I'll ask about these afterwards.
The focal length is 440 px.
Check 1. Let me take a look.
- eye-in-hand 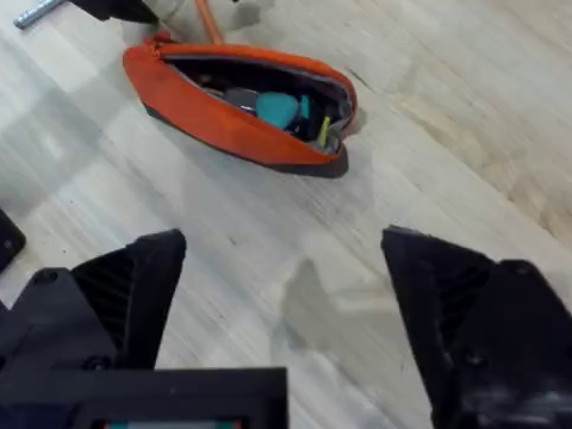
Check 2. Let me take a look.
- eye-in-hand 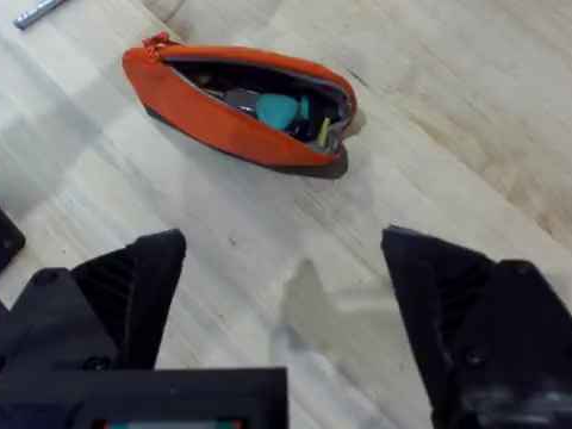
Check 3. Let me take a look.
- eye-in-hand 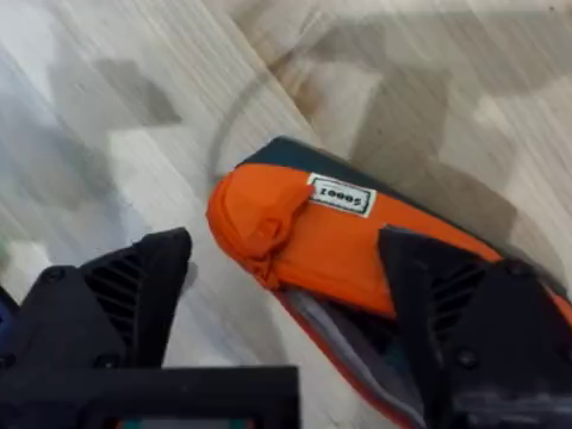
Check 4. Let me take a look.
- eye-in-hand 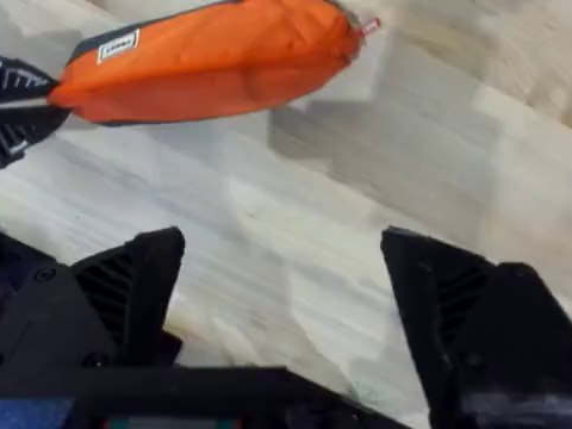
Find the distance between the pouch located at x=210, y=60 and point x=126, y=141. 17.8 centimeters
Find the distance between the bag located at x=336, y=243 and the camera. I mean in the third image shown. 21.7 centimeters
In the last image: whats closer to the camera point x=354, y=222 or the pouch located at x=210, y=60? the pouch located at x=210, y=60
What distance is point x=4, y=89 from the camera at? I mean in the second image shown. 51.9 centimeters
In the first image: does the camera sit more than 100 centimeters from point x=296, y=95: nope
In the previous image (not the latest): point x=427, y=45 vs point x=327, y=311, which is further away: point x=427, y=45
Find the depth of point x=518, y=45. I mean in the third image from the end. 41.5 centimeters
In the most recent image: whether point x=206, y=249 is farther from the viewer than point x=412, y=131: yep
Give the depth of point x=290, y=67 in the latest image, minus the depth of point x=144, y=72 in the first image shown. -10.6 centimeters
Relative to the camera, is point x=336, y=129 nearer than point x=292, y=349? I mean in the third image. yep
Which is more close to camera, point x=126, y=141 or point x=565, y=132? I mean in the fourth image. point x=565, y=132
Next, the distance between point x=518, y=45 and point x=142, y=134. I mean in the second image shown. 39.3 centimeters
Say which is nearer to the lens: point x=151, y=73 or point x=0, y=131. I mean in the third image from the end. point x=151, y=73
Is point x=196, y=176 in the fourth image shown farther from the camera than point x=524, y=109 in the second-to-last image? yep
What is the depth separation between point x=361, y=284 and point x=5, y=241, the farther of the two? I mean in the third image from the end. 6.6 centimeters
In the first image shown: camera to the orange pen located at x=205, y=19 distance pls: 47.0 centimeters
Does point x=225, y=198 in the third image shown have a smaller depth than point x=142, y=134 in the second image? yep
